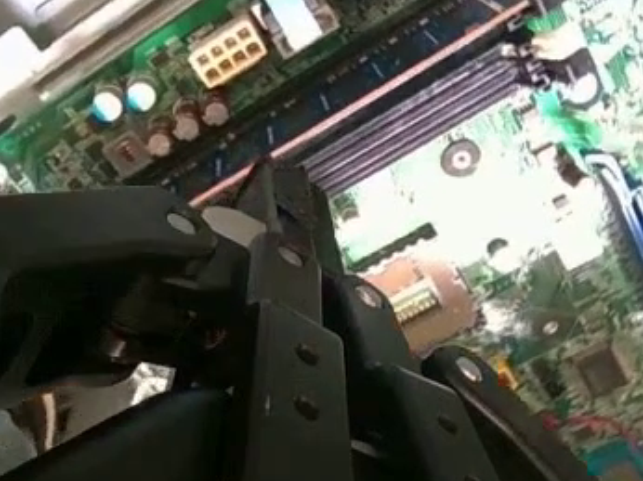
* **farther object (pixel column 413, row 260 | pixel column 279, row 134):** Pixel column 413, row 260
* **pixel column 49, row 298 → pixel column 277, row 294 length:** 34 mm
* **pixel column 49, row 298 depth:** 93 mm
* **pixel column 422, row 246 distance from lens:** 238 mm
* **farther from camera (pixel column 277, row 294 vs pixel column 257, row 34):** Pixel column 257, row 34
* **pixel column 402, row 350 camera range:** 116 mm
